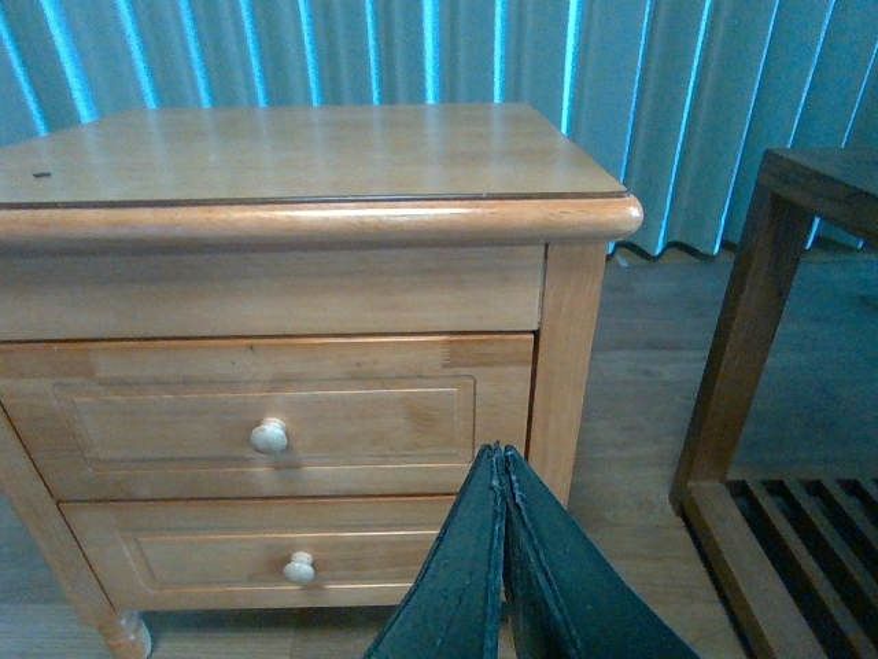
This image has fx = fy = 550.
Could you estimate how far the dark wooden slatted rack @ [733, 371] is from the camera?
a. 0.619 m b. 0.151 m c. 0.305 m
a
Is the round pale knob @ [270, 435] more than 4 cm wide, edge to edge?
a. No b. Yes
a
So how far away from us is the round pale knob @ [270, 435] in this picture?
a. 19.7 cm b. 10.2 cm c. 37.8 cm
c
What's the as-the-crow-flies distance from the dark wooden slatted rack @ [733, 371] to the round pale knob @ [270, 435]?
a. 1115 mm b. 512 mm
b
